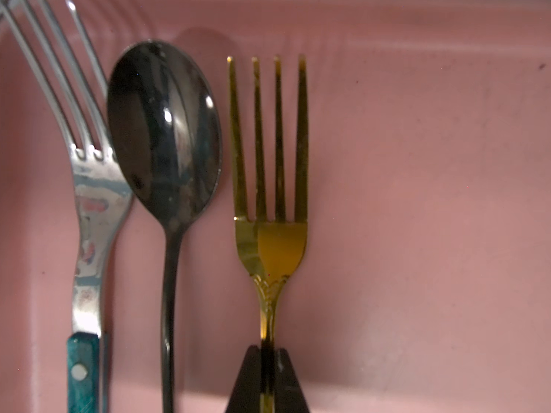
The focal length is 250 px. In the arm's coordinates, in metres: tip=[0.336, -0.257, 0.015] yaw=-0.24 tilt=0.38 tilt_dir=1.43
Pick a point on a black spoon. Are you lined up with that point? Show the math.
Black spoon: at (164, 126)
Where the gripper would land: (269, 353)
Error right in the image: about -0.033 m
Error up in the image: about 0.079 m
Image right, in the arm's axes = (cos(yaw), sin(yaw)) = (cos(-0.24), sin(-0.24)) = (0.971, -0.238)
Image up, in the arm's axes = (-sin(yaw), cos(yaw)) = (0.238, 0.971)
Move = error right * image right + error up * image up = -0.033 * (0.971, -0.238) + 0.079 * (0.238, 0.971) = (-0.013, 0.085) m
New position = tip + move = (0.336, -0.257) + (-0.013, 0.085) = (0.323, -0.172) m
Length of the move = sqrt((-0.013)^2 + 0.085^2) = 0.086 m
Lined up (within 0.02 m)? 0.086 >= 0.02, so no
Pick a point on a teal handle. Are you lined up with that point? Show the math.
Teal handle: at (83, 399)
Where the gripper would land: (269, 353)
Error right in the image: about -0.070 m
Error up in the image: about -0.015 m
Image right, in the arm's axes = (cos(yaw), sin(yaw)) = (cos(-0.24), sin(-0.24)) = (0.971, -0.238)
Image up, in the arm's axes = (-sin(yaw), cos(yaw)) = (0.238, 0.971)
Move = error right * image right + error up * image up = -0.070 * (0.971, -0.238) + (-0.015) * (0.238, 0.971) = (-0.072, 0.002) m
New position = tip + move = (0.336, -0.257) + (-0.072, 0.002) = (0.264, -0.255) m
Length of the move = sqrt((-0.072)^2 + 0.002^2) = 0.072 m
Lined up (within 0.02 m)? 0.072 >= 0.02, so no
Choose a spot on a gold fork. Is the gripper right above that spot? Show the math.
Gold fork: at (281, 248)
Where the gripper would land: (269, 353)
Error right in the image: about 0.005 m
Error up in the image: about 0.041 m
Image right, in the arm's axes = (cos(yaw), sin(yaw)) = (cos(-0.24), sin(-0.24)) = (0.971, -0.238)
Image up, in the arm's axes = (-sin(yaw), cos(yaw)) = (0.238, 0.971)
Move = error right * image right + error up * image up = 0.005 * (0.971, -0.238) + 0.041 * (0.238, 0.971) = (0.015, 0.039) m
New position = tip + move = (0.336, -0.257) + (0.015, 0.039) = (0.351, -0.218) m
Length of the move = sqrt(0.015^2 + 0.039^2) = 0.042 m
Lined up (within 0.02 m)? 0.042 >= 0.02, so no
